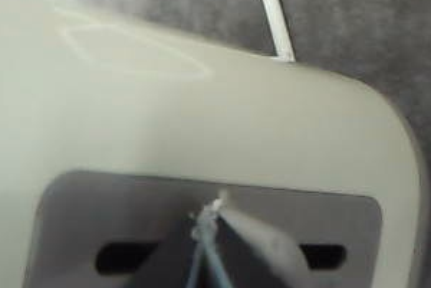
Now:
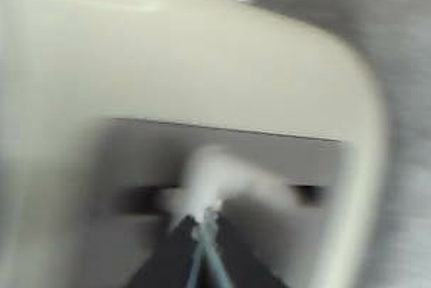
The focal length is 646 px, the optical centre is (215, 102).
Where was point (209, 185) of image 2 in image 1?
hidden
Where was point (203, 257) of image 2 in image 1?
on the gripper
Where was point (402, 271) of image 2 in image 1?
out of view
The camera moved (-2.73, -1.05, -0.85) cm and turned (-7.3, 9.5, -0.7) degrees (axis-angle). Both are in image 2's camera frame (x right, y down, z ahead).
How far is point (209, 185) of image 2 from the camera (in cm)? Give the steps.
In image 1: hidden, so can't triangulate
Depth ~ 15.4 cm
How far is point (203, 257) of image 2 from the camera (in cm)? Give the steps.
In image 1: it moves with the camera, so can't triangulate
Depth ~ 11.2 cm
